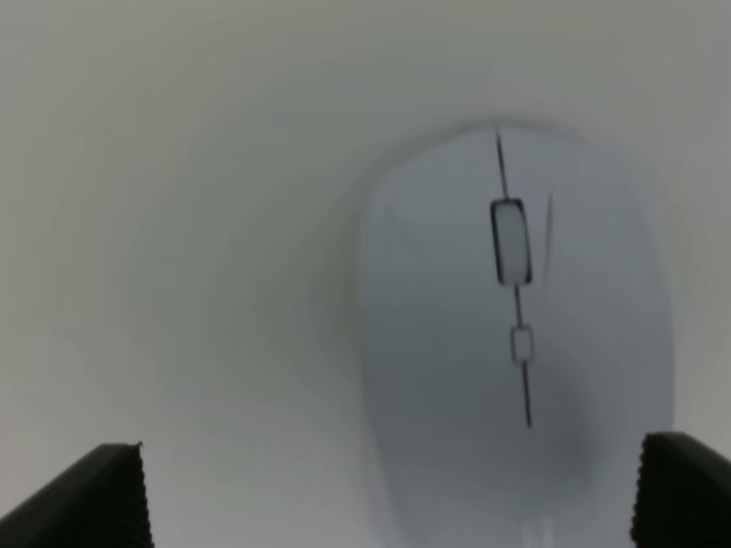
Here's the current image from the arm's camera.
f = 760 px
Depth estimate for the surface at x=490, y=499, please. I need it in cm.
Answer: 15.5 cm
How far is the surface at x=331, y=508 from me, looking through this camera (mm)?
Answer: 166 mm
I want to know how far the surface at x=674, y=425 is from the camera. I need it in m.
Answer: 0.168 m
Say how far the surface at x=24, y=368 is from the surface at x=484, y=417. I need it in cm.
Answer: 9.7 cm
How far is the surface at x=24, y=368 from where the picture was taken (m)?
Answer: 0.162 m
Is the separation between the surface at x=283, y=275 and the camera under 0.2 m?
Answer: yes
